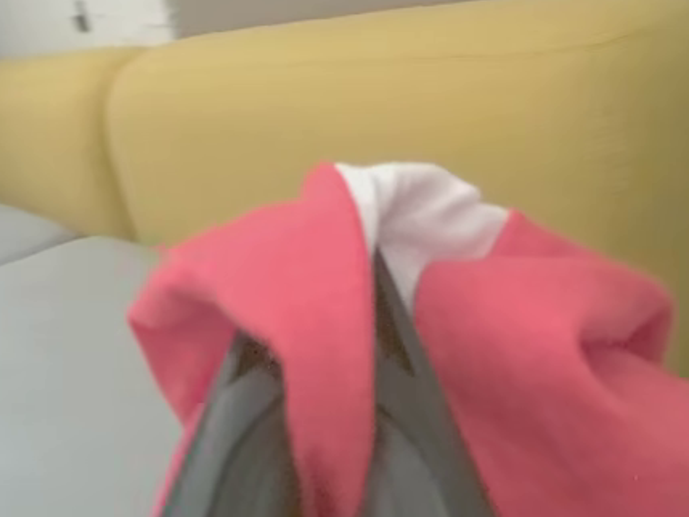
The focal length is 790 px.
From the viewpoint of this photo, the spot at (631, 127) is 71 cm away.
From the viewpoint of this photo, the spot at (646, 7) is 77 cm away.
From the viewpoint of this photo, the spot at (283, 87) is 105 cm away.
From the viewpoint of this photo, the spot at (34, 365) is 98 cm away.
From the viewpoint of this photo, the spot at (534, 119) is 74 cm away.
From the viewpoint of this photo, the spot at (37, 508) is 72 cm away.
